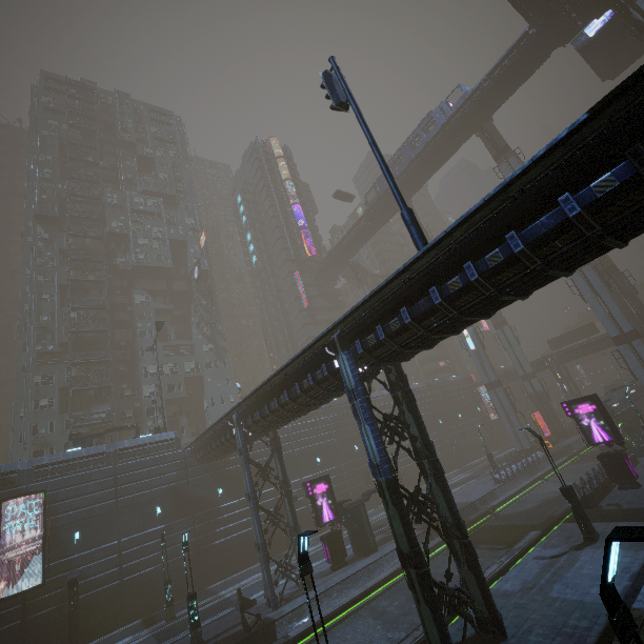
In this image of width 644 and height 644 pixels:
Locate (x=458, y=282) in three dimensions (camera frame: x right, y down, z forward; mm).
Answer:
(4066, -1187, 10134)

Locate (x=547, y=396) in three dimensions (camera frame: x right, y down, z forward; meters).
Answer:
(33.78, 11.08, 51.07)

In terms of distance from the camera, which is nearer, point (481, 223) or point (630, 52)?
point (481, 223)

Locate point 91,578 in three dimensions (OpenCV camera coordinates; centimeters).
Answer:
(-1806, 1999, 2608)

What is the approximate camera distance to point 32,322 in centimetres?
4351

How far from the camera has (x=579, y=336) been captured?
58.4 meters

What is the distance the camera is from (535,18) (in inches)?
1378

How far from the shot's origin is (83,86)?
207ft

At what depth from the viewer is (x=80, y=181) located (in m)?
54.5

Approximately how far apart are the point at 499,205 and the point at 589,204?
205 cm

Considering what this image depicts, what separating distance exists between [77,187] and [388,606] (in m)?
70.0

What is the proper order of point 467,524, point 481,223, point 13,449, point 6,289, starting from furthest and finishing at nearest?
1. point 6,289
2. point 13,449
3. point 467,524
4. point 481,223

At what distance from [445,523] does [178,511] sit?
27570 millimetres

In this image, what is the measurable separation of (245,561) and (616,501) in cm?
3012

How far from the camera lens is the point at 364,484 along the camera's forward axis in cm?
4248

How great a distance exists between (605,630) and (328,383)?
479 inches

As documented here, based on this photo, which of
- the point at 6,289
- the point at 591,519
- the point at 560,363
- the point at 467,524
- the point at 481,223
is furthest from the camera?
the point at 6,289

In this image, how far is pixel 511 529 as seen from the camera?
2468 cm

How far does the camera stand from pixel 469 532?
86.6 ft

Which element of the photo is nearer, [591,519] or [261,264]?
[591,519]

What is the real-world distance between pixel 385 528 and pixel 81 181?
2584 inches

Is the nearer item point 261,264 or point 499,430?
point 499,430

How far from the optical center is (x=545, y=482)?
1351 inches
